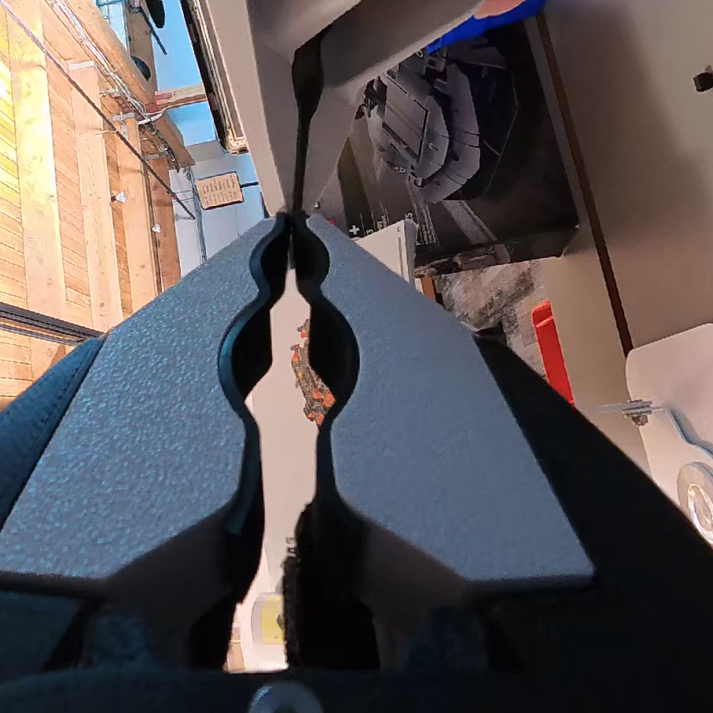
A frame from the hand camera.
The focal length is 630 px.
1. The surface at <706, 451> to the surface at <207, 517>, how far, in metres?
0.438m
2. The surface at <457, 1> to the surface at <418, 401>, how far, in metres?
0.109m
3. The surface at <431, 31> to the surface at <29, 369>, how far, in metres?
5.194m
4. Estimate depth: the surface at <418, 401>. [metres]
0.087m
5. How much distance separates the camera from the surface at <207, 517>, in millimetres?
70mm
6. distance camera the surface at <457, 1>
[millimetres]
145mm
